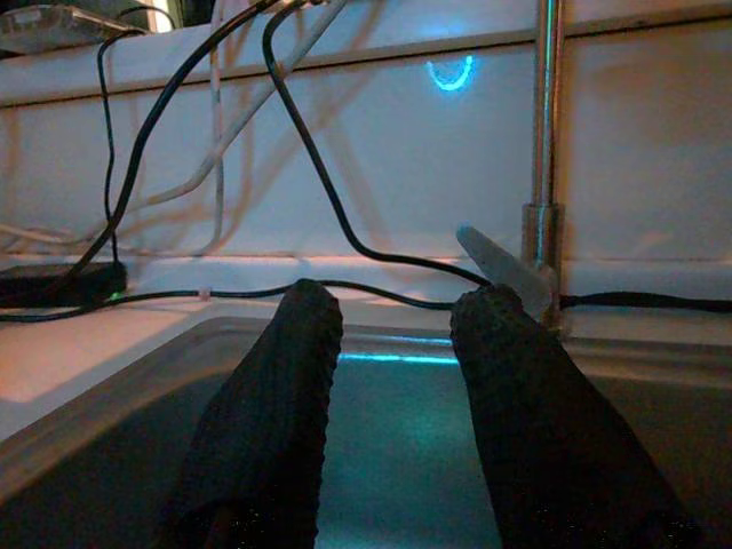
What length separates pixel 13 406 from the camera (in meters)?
0.262

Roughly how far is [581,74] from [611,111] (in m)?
0.032

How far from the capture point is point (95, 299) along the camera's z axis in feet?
1.443

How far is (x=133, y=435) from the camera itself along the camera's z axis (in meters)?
0.270

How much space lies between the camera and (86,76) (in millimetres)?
405

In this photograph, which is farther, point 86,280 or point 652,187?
point 86,280

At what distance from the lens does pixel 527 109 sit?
31.4 centimetres

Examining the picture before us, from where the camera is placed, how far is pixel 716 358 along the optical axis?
27.5 cm

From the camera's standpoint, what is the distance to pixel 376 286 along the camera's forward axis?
394mm

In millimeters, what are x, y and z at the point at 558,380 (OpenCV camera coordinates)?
(29, 17, 69)

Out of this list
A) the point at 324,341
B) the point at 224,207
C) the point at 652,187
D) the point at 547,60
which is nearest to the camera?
the point at 324,341

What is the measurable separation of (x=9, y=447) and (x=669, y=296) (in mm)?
429

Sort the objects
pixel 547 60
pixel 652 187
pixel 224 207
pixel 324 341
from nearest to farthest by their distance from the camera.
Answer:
pixel 324 341
pixel 547 60
pixel 652 187
pixel 224 207

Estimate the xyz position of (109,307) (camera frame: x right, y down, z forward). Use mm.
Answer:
(-239, 36, 428)

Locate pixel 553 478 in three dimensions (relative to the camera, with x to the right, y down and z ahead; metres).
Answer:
(0.025, 0.028, 0.062)

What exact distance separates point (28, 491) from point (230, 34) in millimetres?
318

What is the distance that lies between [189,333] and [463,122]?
10.08 inches

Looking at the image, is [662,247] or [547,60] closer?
[547,60]

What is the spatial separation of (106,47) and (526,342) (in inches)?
17.46

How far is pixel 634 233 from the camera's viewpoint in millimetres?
344

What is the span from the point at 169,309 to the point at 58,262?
6.69 inches

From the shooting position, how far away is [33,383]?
290 mm

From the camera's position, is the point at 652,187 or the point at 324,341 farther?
the point at 652,187
